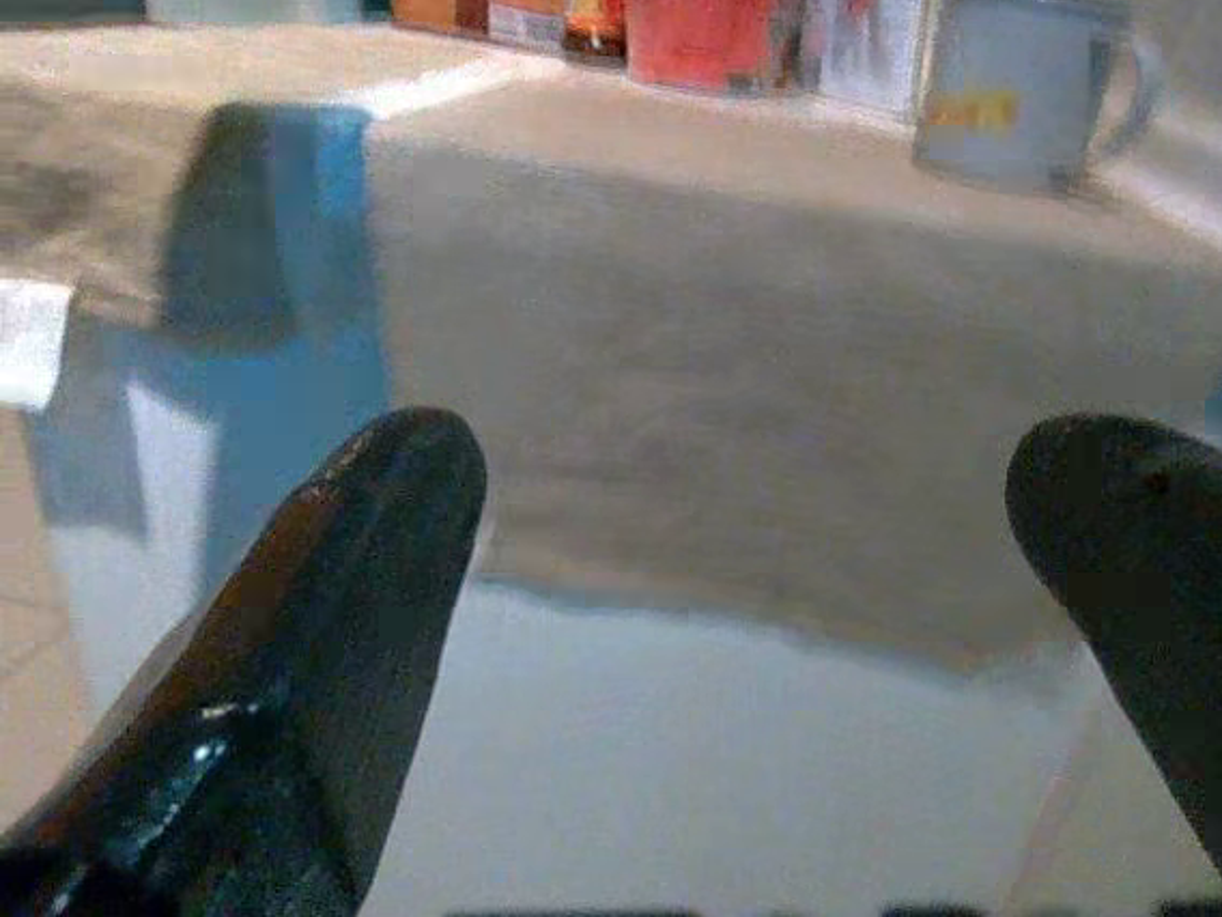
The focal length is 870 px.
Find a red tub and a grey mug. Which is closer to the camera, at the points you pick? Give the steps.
Red tub: at (700, 13), depth: about 51.2 cm
Grey mug: at (1020, 80), depth: about 33.6 cm
Comparison: 33.6 < 51.2
Closer to the camera: grey mug
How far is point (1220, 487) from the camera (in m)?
0.07
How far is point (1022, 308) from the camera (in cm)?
28.8
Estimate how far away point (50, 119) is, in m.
0.32
